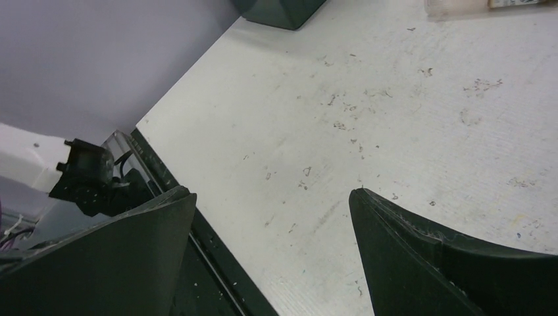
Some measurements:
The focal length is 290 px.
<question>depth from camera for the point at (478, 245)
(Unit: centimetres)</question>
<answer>Roughly 7.2 centimeters.</answer>
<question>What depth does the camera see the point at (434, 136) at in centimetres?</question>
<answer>Roughly 32.7 centimeters.</answer>
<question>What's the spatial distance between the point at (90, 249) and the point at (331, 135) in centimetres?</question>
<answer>Roughly 35.3 centimeters.</answer>
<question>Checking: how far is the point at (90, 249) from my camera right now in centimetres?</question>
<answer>Roughly 6.9 centimeters.</answer>
